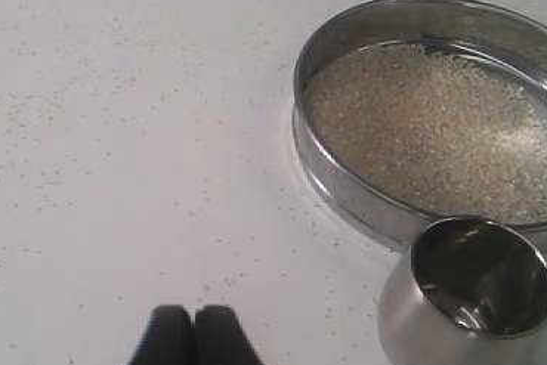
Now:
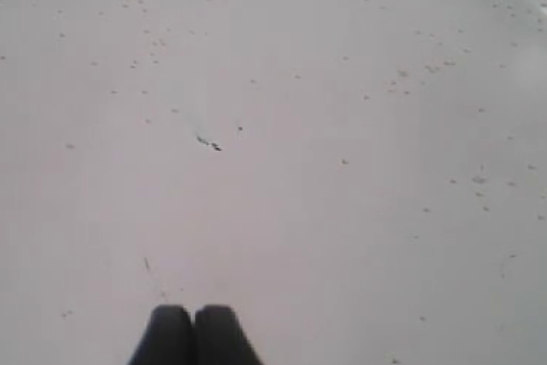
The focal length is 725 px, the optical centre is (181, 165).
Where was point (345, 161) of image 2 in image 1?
out of view
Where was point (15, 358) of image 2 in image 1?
out of view
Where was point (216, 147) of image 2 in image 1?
out of view
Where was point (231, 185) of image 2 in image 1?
out of view
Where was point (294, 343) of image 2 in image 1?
out of view
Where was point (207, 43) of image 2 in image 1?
[40, 263]
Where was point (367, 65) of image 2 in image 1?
[177, 281]
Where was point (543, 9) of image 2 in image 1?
[316, 210]
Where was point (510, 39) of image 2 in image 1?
[291, 244]
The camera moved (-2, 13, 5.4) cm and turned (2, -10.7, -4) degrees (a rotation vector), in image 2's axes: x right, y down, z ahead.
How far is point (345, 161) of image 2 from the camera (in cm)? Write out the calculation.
Same point in image 1: out of view, so can't triangulate
Depth by eye ~ 30.7 cm
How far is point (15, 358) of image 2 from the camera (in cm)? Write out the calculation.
Same point in image 1: out of view, so can't triangulate
Depth by eye ~ 25.3 cm
